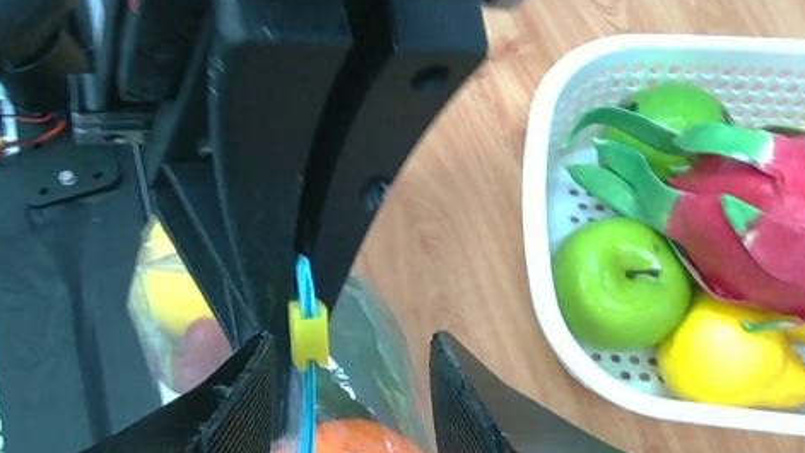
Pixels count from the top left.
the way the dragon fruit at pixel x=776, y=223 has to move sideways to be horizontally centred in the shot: left.
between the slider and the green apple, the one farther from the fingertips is the green apple.
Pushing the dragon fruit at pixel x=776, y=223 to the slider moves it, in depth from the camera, closer
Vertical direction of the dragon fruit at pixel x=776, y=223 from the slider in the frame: up
